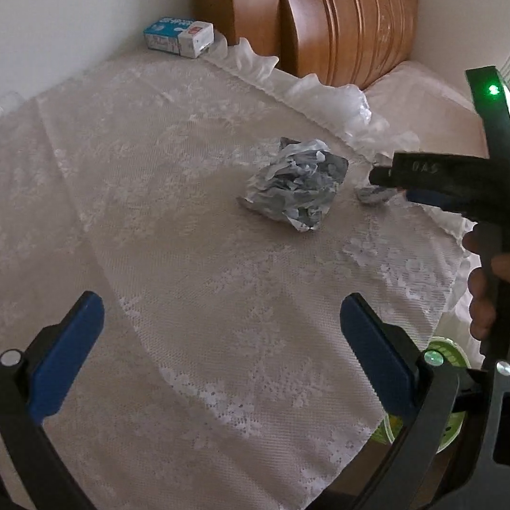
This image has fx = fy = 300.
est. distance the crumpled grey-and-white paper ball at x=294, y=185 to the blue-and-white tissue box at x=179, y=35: 33.0 centimeters
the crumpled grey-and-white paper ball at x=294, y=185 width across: 6.5 centimeters
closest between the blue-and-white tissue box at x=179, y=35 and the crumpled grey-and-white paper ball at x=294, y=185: the crumpled grey-and-white paper ball
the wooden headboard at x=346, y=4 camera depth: 56.2 centimeters
